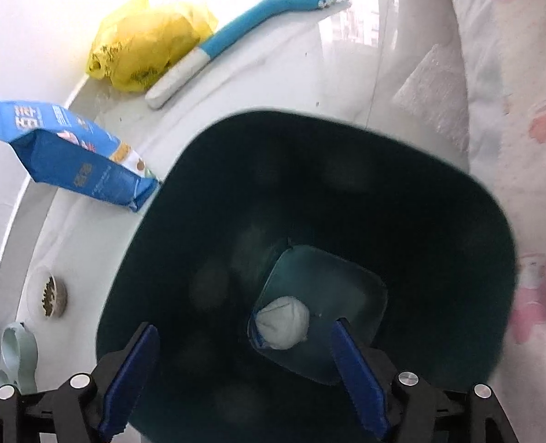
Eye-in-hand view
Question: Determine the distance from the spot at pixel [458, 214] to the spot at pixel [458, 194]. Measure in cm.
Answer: 1.6 cm

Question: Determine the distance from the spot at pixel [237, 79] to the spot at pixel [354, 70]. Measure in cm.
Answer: 25.3 cm

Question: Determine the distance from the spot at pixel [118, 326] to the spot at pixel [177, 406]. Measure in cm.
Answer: 7.6 cm

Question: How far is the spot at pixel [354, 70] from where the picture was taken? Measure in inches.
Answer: 20.4 in

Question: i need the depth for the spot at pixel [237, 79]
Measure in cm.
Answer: 56.9 cm

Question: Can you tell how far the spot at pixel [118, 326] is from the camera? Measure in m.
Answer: 0.157 m

